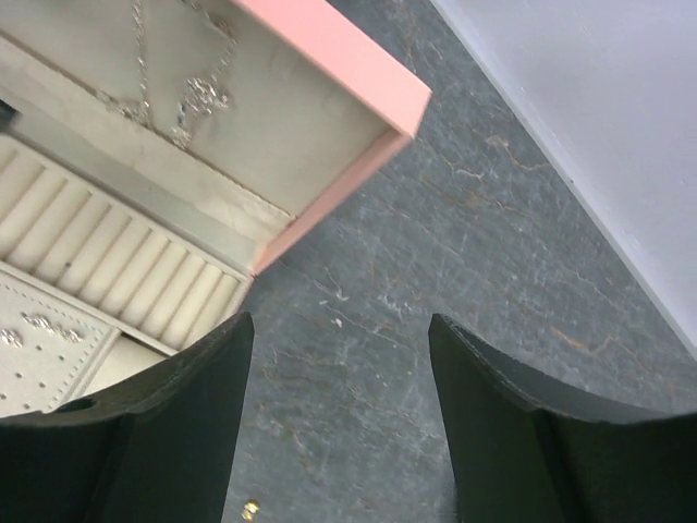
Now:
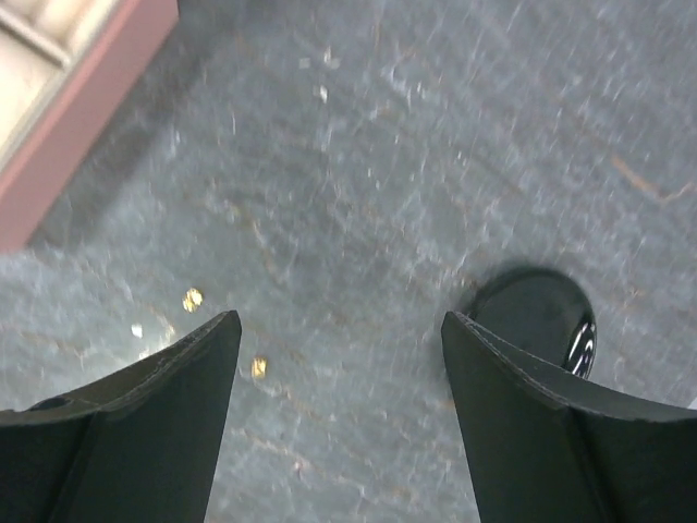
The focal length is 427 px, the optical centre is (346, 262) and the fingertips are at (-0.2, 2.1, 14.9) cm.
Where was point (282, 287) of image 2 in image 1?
[319, 483]
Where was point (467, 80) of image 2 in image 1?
[439, 292]
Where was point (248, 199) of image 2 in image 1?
[289, 414]
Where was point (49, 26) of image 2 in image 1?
[173, 340]
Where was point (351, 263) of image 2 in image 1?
[371, 451]
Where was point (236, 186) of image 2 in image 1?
[280, 405]
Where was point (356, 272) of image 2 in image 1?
[376, 459]
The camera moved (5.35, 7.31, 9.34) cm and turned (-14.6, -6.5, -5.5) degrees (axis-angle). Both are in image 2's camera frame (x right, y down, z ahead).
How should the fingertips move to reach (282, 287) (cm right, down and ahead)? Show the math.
In image 1: (319, 483)
Lens distortion: small
Without the rotation = (319, 483) rotated by (14.6, 6.5, 5.5) degrees = (354, 357)
Disparity in x = 354 - 282 = 72 px
Pixels from centre = 354 - 346 = 8 px
Depth = (focal length * move right - pixels from centre * move ahead) / disparity = (427 * 5.35 - 8 * 9.34) / 72 = (2284.45 - 74.72) / 72 = 2209.73 / 72 = 30.7 cm
Right of the camera = (x - centre x) * depth / focal length = (282 - 346) * 30.7 / 427 = -4.6 cm
Down from the camera = (y - centre y) * depth / focal length = (287 - 262) * 30.7 / 427 = 1.8 cm
From the fingertips = (right, down, depth) - fingertips = (-4.6, 1.8, 30.7) - (-0.2, 2.1, 14.9) = (-4.4, -0.3, 15.8) cm
Between the fingers? no
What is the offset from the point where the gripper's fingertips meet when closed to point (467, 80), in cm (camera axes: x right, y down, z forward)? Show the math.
In image 1: (439, 292)
Lens distortion: small
Without the rotation = (439, 292) rotated by (14.6, 6.5, 5.5) degrees = (495, 193)
Disparity in y = 193 - 80 = 113 px
Pixels from centre = 193 - 262 = -69 px
Depth = (focal length * move down - pixels from centre * move ahead) / disparity = (427 * 7.31 - (-69) * 9.34) / 113 = (3121.37 - (-644.46)) / 113 = 3765.83 / 113 = 33.3 cm
Right of the camera ~ 9.5 cm
Down from the camera ~ -14.4 cm
From the fingertips = (right, down, depth) - fingertips = (9.5, -14.4, 33.3) - (-0.2, 2.1, 14.9) = (9.7, -16.5, 18.4) cm
Between the fingers? no
